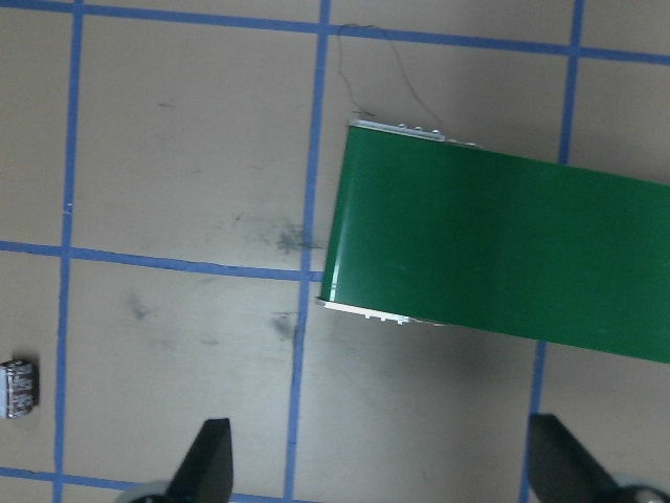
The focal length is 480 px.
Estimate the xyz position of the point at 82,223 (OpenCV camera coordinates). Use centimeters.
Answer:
(-26.0, -2.7, 48.8)

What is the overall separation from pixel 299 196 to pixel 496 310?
0.21 metres

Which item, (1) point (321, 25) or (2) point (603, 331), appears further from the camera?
(1) point (321, 25)

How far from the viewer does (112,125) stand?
481 millimetres

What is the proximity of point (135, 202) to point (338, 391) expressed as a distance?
28.0cm

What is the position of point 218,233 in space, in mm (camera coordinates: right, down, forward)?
(-121, -17, 485)

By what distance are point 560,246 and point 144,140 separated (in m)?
0.40

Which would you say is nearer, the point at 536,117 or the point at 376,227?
the point at 376,227

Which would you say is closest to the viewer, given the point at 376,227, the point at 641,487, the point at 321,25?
the point at 641,487

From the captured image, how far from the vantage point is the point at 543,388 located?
489mm

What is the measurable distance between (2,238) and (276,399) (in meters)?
0.32

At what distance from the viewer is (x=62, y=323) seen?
1.627ft

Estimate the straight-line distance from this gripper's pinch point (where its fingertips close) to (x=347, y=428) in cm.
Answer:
35.8

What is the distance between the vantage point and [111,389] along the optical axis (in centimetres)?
49.9

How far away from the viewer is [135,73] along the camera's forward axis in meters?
0.48

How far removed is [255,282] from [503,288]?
23.6cm

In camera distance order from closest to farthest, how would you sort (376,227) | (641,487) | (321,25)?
(641,487) < (376,227) < (321,25)

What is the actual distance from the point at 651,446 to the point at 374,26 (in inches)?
19.92

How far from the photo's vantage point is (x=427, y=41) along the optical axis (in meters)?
0.47

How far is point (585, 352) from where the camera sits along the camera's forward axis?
0.48 meters

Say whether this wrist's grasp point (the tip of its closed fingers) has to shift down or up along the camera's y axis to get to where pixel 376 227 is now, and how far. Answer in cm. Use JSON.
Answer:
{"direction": "up", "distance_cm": 7.8}

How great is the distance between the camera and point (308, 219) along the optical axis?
481 millimetres

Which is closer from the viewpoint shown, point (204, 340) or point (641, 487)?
point (641, 487)

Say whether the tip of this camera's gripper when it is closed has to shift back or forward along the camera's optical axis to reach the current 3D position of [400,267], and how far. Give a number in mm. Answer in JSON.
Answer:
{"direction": "forward", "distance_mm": 253}

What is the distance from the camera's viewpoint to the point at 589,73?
1.543ft

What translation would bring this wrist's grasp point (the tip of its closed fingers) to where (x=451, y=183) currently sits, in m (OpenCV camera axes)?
(0.083, -0.115, 0.250)

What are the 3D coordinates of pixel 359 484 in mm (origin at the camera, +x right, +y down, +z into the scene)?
(21, 242, 500)
